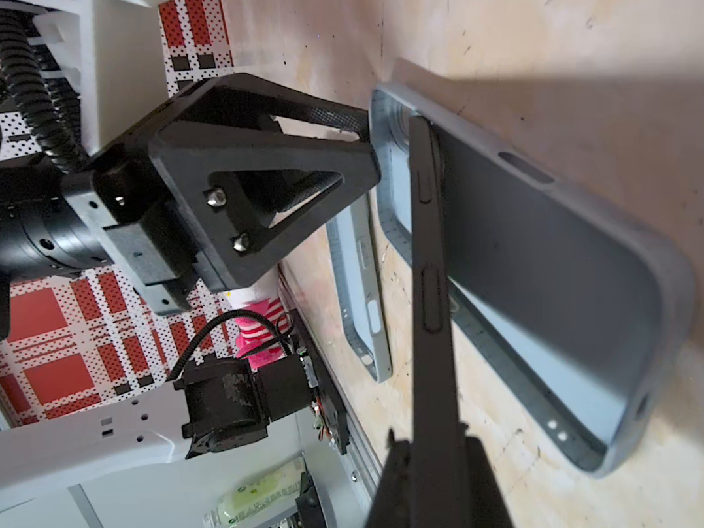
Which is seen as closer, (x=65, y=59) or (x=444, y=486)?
(x=444, y=486)

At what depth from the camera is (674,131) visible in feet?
0.246

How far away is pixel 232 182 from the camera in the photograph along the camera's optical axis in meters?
0.186

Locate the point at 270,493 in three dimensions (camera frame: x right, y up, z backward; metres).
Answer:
(-0.161, -0.466, -1.056)

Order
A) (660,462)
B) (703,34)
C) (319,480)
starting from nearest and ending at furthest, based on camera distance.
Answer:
(703,34), (660,462), (319,480)

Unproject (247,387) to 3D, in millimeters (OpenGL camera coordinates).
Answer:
(-105, -123, -516)

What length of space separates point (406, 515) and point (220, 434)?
45.7cm

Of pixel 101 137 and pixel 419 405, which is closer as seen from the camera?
pixel 419 405

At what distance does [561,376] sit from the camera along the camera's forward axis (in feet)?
0.415

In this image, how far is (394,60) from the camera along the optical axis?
0.183 meters

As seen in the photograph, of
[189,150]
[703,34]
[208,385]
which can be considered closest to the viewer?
[703,34]

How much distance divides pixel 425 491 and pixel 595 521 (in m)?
0.106

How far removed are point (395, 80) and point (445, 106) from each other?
0.042 metres

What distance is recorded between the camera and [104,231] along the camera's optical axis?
0.589 ft

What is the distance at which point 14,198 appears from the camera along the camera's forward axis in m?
0.209

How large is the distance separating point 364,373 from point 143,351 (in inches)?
23.18

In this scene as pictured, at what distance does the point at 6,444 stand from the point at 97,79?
391mm

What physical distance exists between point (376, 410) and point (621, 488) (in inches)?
10.04

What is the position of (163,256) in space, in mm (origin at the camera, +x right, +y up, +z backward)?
(-69, 4, -185)

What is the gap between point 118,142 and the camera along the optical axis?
0.598ft

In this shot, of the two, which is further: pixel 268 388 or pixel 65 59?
pixel 268 388

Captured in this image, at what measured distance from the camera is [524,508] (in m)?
0.179

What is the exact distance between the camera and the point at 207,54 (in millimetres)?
685
